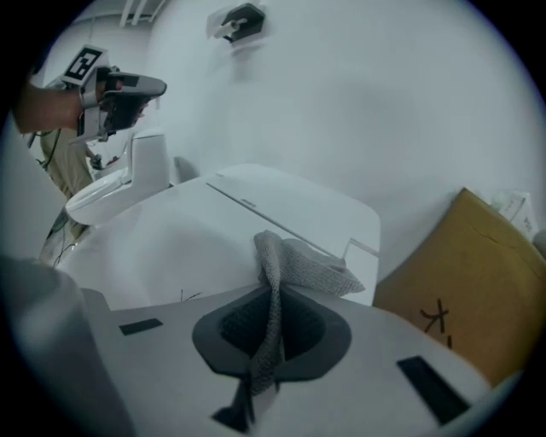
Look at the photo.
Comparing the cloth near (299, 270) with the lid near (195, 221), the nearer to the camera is the cloth.
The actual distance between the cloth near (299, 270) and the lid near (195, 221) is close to 16 cm.
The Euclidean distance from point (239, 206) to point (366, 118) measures 38 cm.
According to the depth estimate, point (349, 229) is 20 cm from the camera.
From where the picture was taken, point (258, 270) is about 13 cm away.
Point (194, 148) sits 69 cm from the camera.
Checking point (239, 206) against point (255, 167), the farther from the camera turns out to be point (255, 167).
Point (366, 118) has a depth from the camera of 24 cm.
